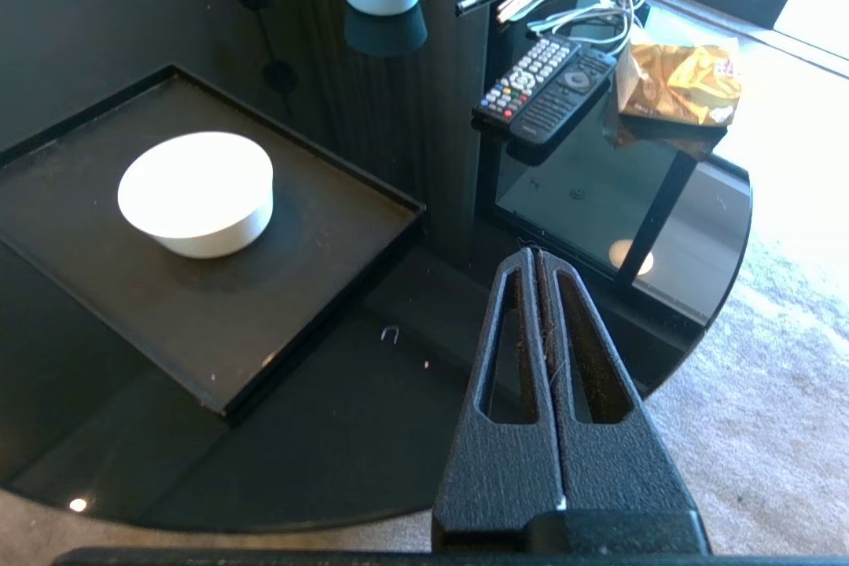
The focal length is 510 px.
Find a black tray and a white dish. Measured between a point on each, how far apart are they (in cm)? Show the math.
Black tray: at (212, 315), depth ≈ 41.1 cm
White dish: at (195, 195), depth ≈ 42.8 cm
Gap in the image plane ≈ 10.4 cm
Depth gap = 42.8 - 41.1 = 1.7 cm
Total distance = √(gap in the image plane² + depth gap²) = √(10.4² + 1.7²) = 10.5 cm
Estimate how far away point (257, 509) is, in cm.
34.1
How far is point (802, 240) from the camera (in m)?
1.140
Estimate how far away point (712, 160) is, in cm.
57.2
